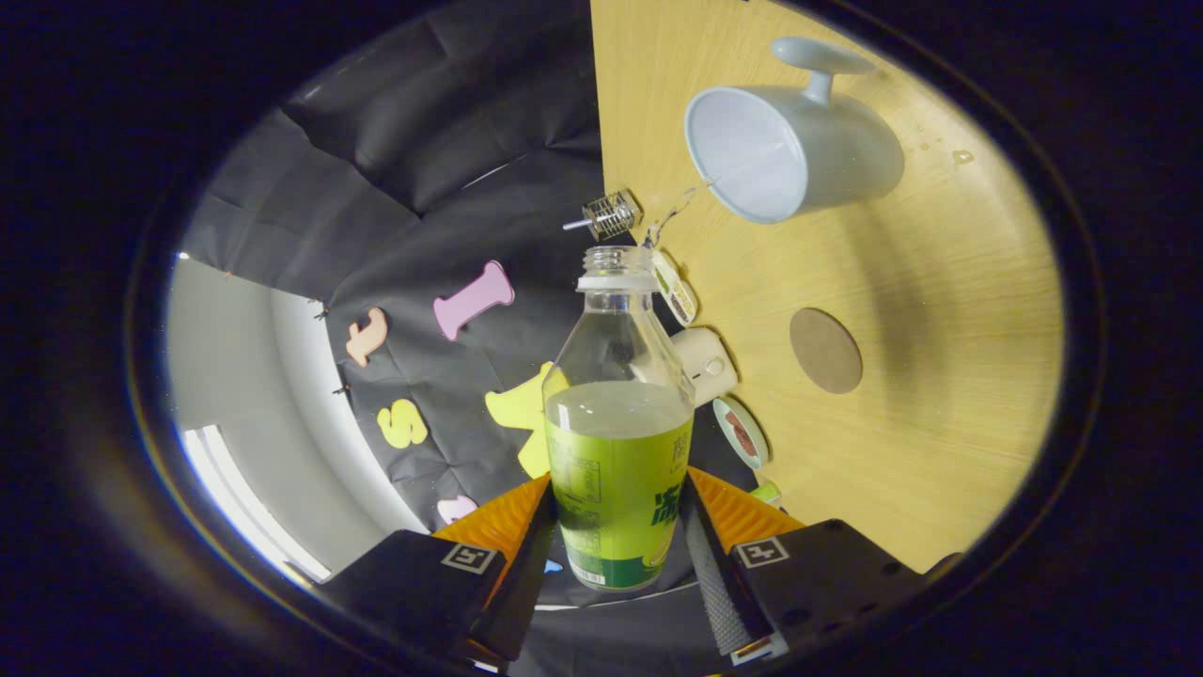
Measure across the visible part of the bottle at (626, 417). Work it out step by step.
Real span ≈ 5.4 cm
Edge pixels: (546, 423), (693, 413)
Span in the image = √((693 − 546)² + (423 − 413)²) = 147 px
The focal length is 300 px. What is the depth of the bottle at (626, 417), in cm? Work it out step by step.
Depth = focal length × real span ÷ span in the image = 300 × 5.4 ÷ 147 = 11.0 cm
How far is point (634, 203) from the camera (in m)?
0.497
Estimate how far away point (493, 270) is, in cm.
82.3
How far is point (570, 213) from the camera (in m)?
0.798
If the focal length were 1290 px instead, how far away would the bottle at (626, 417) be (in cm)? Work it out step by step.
Depth = focal length × real span ÷ span in the image = 1290 × 5.4 ÷ 147 = 47.4 cm
